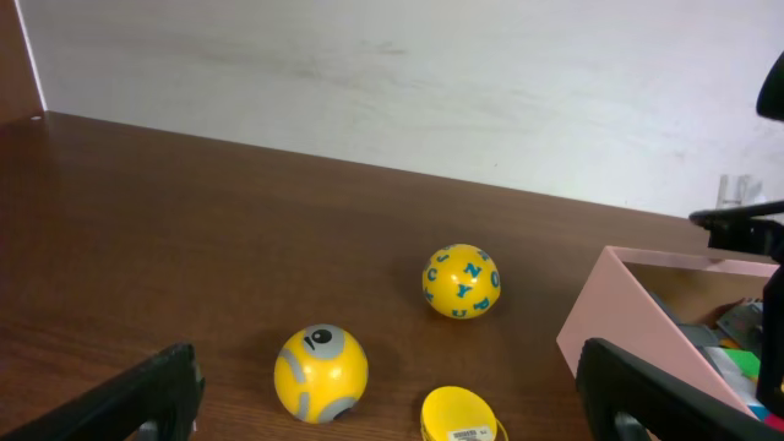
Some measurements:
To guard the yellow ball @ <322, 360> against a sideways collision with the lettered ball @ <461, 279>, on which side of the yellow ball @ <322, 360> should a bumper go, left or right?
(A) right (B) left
(A)

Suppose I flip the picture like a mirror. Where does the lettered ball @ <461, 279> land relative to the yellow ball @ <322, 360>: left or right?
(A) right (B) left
(B)

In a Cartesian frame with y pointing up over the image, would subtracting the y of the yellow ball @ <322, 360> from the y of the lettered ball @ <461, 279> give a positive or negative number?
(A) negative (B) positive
(B)

